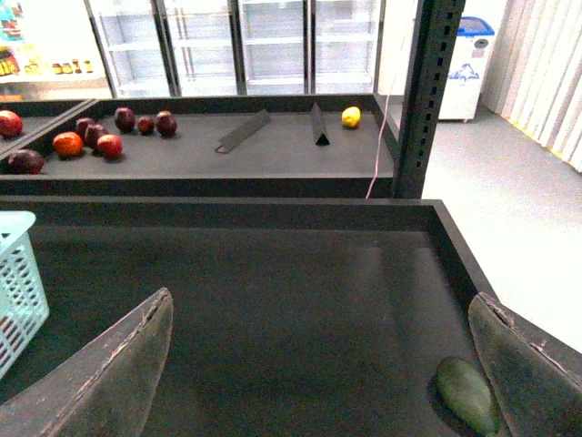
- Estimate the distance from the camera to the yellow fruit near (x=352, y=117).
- 1322 millimeters
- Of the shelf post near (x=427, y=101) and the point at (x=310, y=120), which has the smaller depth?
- the shelf post near (x=427, y=101)
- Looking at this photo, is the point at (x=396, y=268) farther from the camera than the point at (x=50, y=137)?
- no
